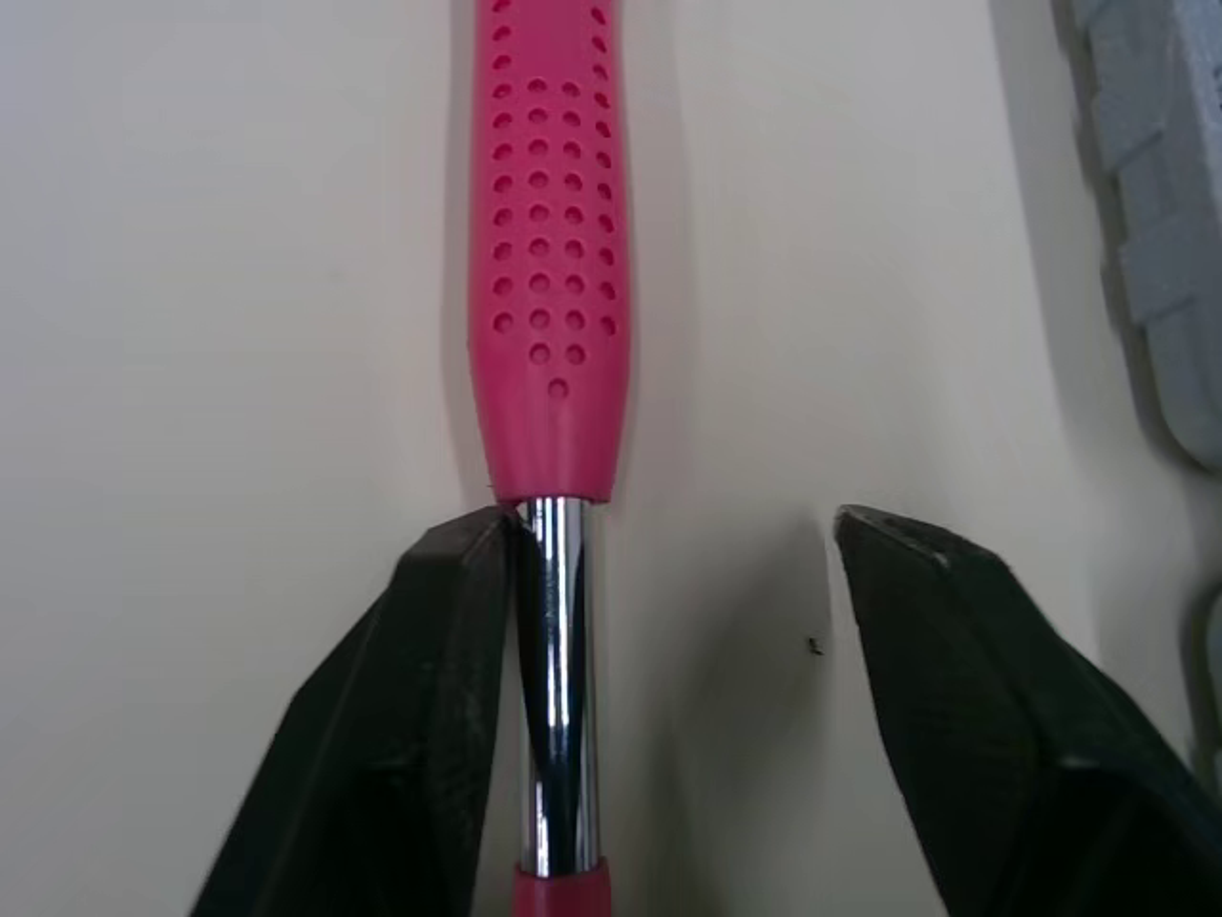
* **depth of the chrome shaft (m):** 0.097
* **the chrome shaft maximum length (m):** 0.046
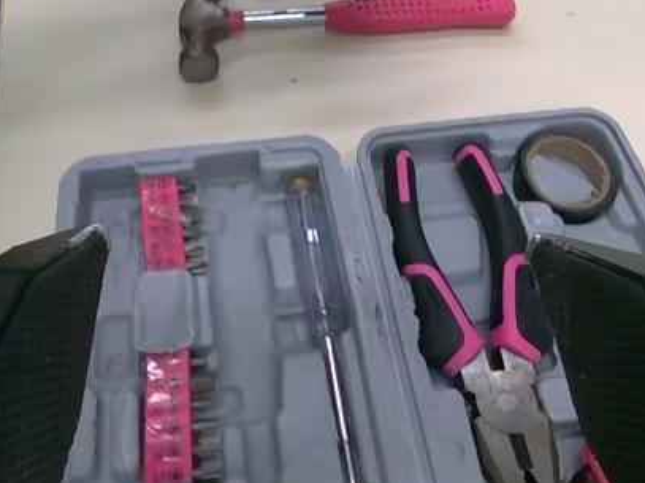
* **depth of the pink bit strip seen at [473, 344] (m):** 0.215
